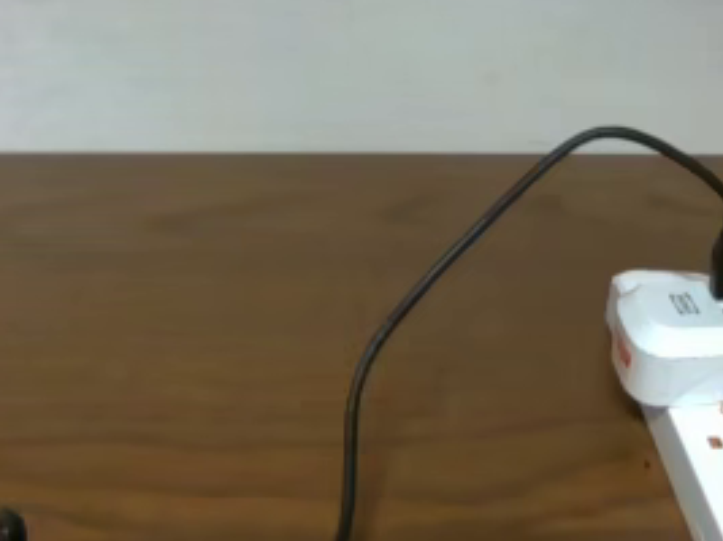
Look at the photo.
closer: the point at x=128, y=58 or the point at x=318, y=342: the point at x=318, y=342
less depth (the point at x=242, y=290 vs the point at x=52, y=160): the point at x=242, y=290
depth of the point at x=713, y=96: 598 mm
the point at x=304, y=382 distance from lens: 403 mm
